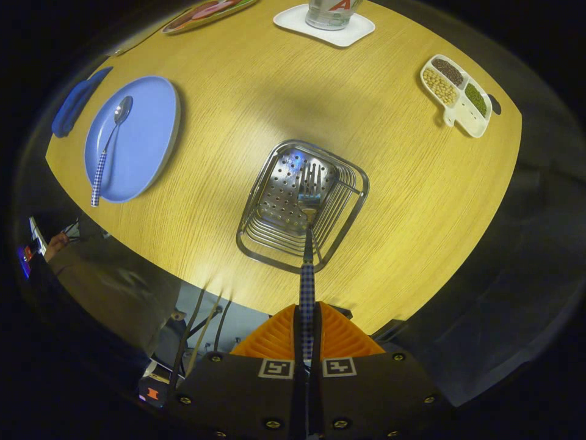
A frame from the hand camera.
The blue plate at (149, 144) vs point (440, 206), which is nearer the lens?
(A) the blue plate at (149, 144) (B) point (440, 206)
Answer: A
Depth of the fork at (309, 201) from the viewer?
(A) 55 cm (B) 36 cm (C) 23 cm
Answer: C
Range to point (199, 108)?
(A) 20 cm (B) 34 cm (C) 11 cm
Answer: A
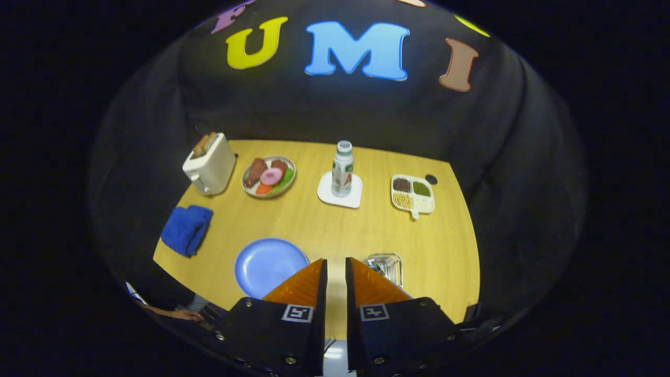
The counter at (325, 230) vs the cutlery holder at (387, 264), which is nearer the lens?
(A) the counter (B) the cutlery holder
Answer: B
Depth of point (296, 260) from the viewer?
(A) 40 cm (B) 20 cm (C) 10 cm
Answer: A
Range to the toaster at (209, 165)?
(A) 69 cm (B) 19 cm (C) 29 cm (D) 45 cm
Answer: D
